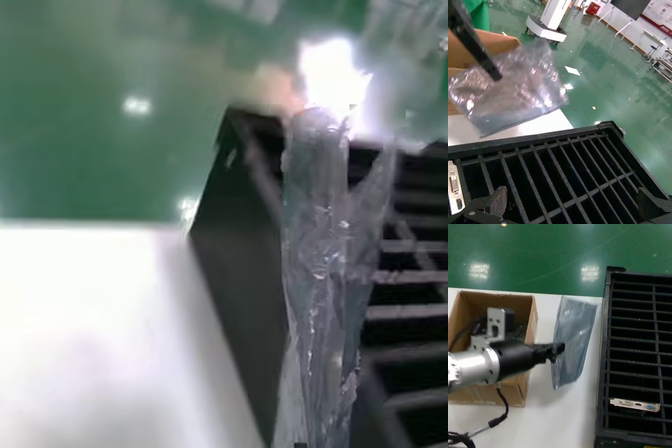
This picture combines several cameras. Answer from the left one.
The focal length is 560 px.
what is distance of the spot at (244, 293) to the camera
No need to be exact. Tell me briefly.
I'd estimate 49 centimeters.
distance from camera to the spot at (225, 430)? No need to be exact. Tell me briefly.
It's roughly 44 centimeters from the lens.
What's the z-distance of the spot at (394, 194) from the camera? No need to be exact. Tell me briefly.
Estimated at 58 centimeters.
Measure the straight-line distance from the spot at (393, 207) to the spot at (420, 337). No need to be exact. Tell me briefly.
Estimated: 16 centimeters.
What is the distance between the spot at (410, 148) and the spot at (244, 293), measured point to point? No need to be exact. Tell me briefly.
27 centimeters
